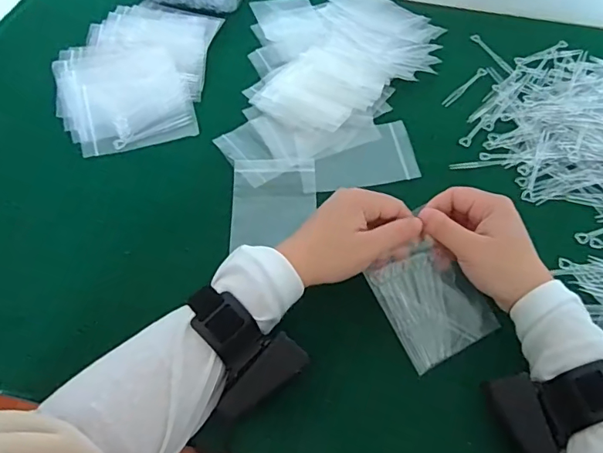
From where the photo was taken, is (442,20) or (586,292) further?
(442,20)

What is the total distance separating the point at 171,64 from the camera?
55.9 centimetres

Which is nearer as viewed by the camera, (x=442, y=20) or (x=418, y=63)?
(x=418, y=63)

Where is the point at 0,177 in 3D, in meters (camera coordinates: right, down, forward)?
(-0.378, -0.062, 0.630)

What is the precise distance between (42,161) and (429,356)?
23.11 inches

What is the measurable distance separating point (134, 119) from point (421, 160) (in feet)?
1.017

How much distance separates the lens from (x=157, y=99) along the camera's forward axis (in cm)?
53.8

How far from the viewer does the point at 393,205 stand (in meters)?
0.388

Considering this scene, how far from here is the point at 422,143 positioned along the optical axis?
0.515m

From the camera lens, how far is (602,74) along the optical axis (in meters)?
0.547

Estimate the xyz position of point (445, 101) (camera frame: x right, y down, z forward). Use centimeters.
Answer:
(16.6, -14.4, 54.9)

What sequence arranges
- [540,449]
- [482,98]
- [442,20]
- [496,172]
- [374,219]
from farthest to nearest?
[442,20], [482,98], [496,172], [374,219], [540,449]

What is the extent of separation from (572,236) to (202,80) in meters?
0.430

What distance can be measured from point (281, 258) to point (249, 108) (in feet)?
0.794

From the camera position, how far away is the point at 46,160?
695 mm

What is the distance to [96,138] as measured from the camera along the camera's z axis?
51.8cm

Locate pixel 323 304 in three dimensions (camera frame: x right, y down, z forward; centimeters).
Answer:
(2.0, 6.7, 41.8)

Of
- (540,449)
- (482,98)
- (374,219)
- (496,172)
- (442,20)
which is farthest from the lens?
(442,20)

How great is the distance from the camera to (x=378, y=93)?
53.9 centimetres

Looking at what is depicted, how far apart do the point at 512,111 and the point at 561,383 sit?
12.62 inches

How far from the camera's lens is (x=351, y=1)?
644mm

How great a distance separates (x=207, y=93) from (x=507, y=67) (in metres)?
0.363

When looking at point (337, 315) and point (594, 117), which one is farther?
point (594, 117)
